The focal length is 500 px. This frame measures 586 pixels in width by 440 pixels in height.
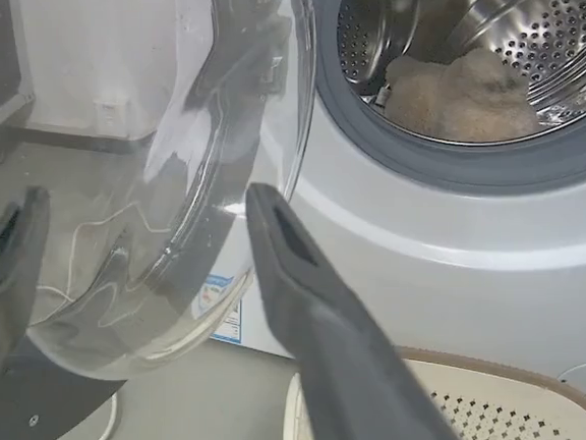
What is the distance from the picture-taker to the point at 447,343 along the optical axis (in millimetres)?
665

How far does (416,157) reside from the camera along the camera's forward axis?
1.857 ft

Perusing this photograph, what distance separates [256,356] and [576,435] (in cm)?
36.8

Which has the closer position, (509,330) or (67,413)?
(67,413)

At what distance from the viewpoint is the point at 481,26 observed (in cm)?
82.9

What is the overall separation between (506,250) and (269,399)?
34.6 cm

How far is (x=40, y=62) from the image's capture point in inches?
8.18

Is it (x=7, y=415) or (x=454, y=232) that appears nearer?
(x=7, y=415)

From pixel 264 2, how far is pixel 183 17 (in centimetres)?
5.4

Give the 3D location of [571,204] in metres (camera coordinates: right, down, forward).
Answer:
(0.262, -0.018, 0.564)

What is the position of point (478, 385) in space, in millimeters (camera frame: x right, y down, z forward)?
(188, 173, 612)

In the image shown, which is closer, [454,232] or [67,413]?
[67,413]

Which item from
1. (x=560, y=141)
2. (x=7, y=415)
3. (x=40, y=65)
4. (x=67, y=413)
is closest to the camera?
(x=40, y=65)

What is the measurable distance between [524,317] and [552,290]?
0.144ft

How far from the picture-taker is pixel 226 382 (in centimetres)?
72.1

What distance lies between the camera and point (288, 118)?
1.103 ft

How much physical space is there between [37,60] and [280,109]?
16.5 cm

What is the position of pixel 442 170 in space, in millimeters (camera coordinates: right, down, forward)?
(148, -52, 567)

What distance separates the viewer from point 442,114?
0.72 m

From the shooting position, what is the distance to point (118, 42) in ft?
0.79

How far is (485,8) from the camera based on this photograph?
817 millimetres

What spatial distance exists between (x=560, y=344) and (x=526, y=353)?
3.5 cm

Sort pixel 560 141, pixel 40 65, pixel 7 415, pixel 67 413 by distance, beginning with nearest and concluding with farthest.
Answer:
pixel 40 65
pixel 7 415
pixel 67 413
pixel 560 141
